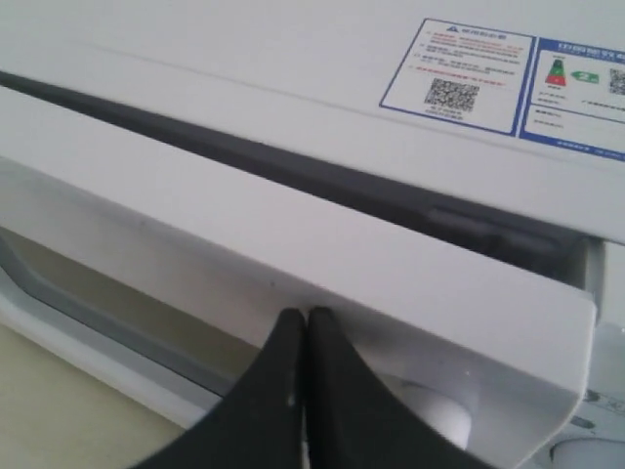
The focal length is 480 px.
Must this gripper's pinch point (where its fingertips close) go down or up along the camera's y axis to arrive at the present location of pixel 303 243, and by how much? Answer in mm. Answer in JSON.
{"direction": "up", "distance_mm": 24}

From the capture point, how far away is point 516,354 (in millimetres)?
102

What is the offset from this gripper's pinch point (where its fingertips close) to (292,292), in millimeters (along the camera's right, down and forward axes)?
(-4, -12, 1)

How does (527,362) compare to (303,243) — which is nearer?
(527,362)

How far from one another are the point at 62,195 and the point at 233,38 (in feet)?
0.31

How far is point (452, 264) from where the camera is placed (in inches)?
4.57

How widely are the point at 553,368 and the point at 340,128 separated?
0.305 ft

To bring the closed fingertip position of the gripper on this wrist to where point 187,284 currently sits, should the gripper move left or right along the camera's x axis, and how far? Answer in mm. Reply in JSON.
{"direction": "left", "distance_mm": 37}

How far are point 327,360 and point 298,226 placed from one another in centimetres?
4.3

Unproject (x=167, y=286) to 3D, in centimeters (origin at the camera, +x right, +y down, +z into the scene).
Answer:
(-4.6, 2.4, 15.6)

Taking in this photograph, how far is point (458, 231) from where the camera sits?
14.5 centimetres

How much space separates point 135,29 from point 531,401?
19.4 centimetres

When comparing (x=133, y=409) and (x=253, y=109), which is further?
(x=133, y=409)

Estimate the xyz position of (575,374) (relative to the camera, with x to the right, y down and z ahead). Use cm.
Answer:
(5.4, 3.3, 9.9)

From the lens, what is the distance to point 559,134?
0.507ft

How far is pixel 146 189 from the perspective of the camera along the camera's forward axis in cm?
13.6

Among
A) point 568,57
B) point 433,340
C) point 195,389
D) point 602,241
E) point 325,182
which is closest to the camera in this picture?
point 433,340

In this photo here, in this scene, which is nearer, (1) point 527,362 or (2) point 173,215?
(1) point 527,362

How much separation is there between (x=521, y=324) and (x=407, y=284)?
0.084 ft

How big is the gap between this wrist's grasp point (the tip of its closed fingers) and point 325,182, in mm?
55

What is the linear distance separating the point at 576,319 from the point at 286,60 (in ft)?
0.44

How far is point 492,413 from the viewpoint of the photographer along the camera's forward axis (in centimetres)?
11.6

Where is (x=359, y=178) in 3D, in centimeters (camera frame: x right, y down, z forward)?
(1.5, -1.1, 14.8)

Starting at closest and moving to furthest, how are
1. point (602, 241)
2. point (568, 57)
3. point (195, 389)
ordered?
1. point (602, 241)
2. point (568, 57)
3. point (195, 389)

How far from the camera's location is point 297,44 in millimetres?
194

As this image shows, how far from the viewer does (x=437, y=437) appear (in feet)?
0.22

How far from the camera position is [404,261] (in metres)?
0.12
